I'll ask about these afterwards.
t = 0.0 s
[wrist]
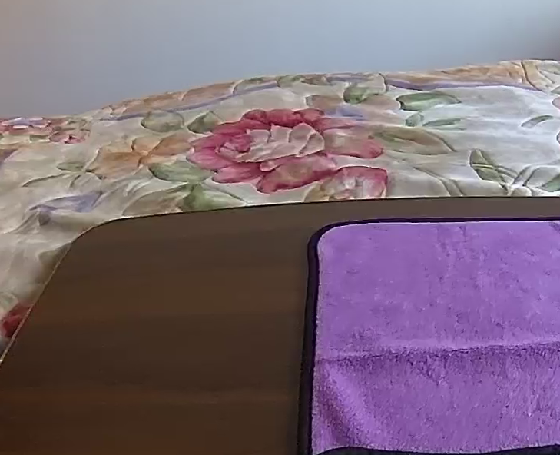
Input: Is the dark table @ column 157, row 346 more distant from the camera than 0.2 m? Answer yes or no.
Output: yes
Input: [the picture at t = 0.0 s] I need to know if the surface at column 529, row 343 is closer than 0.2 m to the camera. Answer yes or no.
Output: no
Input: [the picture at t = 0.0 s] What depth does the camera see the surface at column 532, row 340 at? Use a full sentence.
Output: Looking through the camera, the surface at column 532, row 340 is about 0.359 m away.
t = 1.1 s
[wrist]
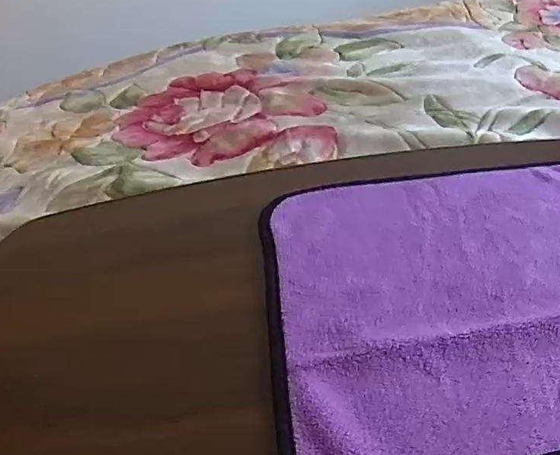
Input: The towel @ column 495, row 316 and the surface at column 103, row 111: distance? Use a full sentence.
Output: The vector from the towel @ column 495, row 316 to the surface at column 103, row 111 has a length of 0.630 m.
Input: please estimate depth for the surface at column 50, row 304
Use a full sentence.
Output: The surface at column 50, row 304 has a depth from the camera of 0.390 m.
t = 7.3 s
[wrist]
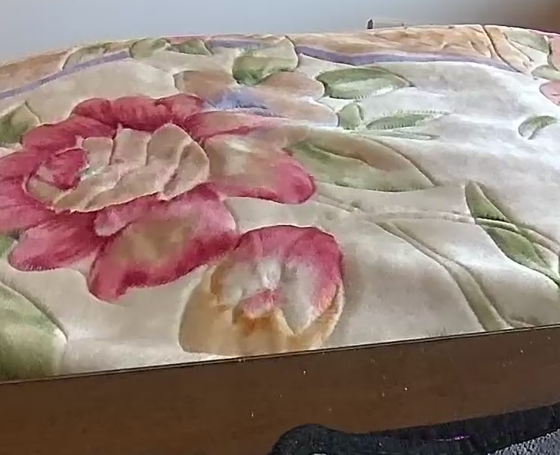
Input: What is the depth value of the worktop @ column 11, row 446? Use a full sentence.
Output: The photo places the worktop @ column 11, row 446 at a depth of 0.206 m.
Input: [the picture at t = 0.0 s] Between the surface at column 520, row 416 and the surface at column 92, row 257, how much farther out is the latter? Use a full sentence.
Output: The extra depth of the surface at column 92, row 257 over the surface at column 520, row 416 is 0.230 m.
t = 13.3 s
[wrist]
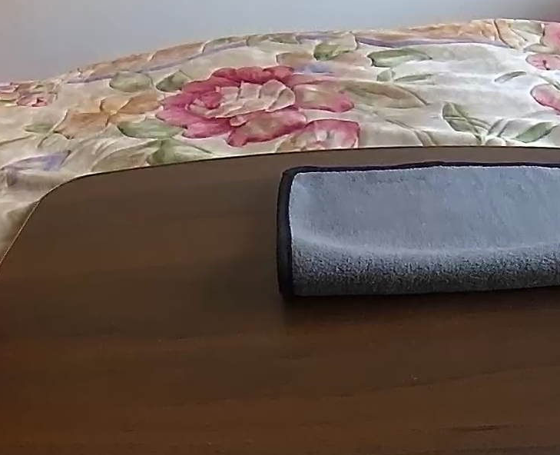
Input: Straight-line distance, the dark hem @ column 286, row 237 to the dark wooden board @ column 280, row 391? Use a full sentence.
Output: The dark wooden board @ column 280, row 391 lies at a distance from the dark hem @ column 286, row 237 of about 0.123 m.
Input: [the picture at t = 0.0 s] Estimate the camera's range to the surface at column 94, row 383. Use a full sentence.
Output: The camera's distance to the surface at column 94, row 383 comes out to 0.373 m.
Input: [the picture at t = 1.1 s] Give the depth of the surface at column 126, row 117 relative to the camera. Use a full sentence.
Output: The surface at column 126, row 117 lies at roughly 0.738 m from the camera.
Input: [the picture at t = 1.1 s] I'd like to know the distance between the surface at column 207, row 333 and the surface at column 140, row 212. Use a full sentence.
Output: A string stretched from the surface at column 207, row 333 to the surface at column 140, row 212 would measure 0.177 m.
